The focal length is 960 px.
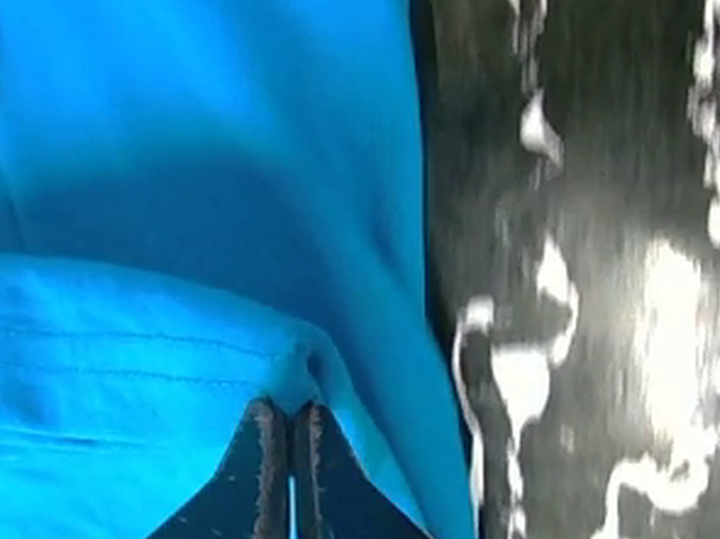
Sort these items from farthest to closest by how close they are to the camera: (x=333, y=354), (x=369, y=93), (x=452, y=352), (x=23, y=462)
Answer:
(x=23, y=462) > (x=452, y=352) > (x=369, y=93) > (x=333, y=354)

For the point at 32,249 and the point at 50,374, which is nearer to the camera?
the point at 50,374

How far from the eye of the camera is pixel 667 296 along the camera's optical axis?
0.215m

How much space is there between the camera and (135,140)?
22.3 centimetres

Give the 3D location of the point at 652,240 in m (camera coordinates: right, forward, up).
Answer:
(0.063, 0.211, 0.006)

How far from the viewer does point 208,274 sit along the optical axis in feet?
0.753

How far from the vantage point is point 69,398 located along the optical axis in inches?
7.53

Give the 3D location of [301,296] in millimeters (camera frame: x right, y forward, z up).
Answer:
(-14, 225, -6)

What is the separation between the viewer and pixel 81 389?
0.191 m

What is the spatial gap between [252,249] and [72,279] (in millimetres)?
46

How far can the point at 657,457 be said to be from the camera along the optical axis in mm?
231

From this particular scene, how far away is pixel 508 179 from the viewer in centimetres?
21.4

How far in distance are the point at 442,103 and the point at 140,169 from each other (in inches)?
2.86

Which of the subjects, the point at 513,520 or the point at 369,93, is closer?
the point at 369,93

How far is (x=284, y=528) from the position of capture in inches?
3.80

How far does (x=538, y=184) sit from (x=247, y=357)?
0.250 ft

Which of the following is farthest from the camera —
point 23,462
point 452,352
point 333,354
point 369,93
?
point 23,462

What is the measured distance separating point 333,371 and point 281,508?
0.088 meters

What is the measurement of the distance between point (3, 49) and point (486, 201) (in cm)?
11.9

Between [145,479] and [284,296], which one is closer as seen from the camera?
[284,296]

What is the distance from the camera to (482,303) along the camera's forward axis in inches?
8.96

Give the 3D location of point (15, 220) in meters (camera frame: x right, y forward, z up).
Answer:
(-0.089, 0.242, 0.013)

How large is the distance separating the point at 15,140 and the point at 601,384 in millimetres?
154
